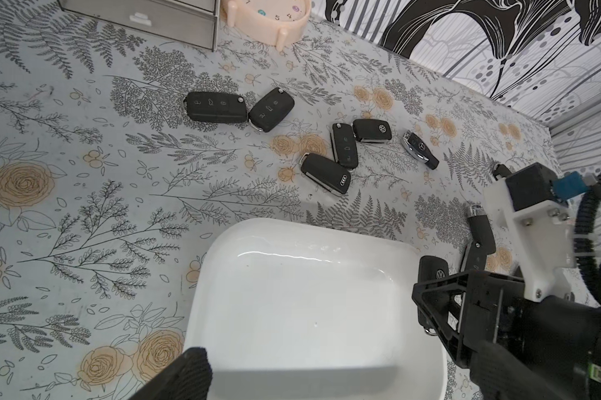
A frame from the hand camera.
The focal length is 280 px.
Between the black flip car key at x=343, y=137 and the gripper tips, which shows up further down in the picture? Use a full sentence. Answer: The gripper tips are further down in the picture.
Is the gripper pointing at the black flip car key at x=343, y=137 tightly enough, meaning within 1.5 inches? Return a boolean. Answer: True
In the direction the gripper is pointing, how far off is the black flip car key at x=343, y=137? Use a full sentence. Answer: Depth-wise, along the approach, the black flip car key at x=343, y=137 lies in front of the fingers by 12.8 inches.
